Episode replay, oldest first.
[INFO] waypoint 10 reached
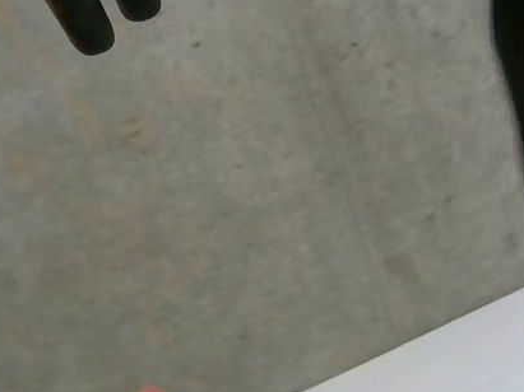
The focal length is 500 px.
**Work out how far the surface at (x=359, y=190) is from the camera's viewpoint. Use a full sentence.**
In camera coordinates, the surface at (x=359, y=190) has a depth of 0.699 metres.

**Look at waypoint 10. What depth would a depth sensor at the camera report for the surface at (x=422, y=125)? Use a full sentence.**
In camera coordinates, the surface at (x=422, y=125) has a depth of 0.711 metres.

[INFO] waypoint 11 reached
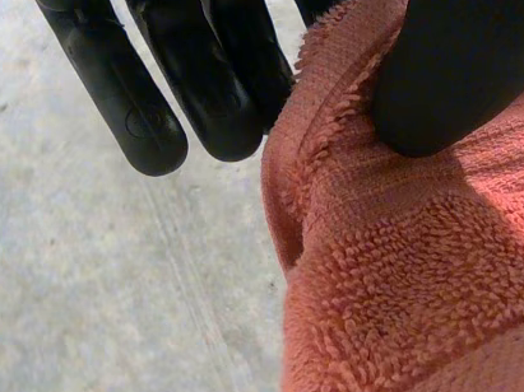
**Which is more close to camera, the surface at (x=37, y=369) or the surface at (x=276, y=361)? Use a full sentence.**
Comparing the surface at (x=37, y=369) and the surface at (x=276, y=361), the smaller distance from the camera belongs to the surface at (x=37, y=369).

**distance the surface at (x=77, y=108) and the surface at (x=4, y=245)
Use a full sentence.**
Measured in 3D, the distance from the surface at (x=77, y=108) to the surface at (x=4, y=245) is 0.183 metres.

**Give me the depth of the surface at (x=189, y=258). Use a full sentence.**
From the lens, the surface at (x=189, y=258) is about 0.669 metres away.

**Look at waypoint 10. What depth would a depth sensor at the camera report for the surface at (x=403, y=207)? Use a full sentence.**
Seen from the camera, the surface at (x=403, y=207) lies at a depth of 0.710 metres.

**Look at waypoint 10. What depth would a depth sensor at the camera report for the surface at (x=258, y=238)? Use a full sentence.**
The surface at (x=258, y=238) appears at a camera distance of 0.680 metres.

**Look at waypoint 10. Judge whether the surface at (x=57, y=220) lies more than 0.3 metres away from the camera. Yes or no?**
Yes.

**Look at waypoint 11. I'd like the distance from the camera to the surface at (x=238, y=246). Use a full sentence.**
The depth of the surface at (x=238, y=246) is 0.693 metres.

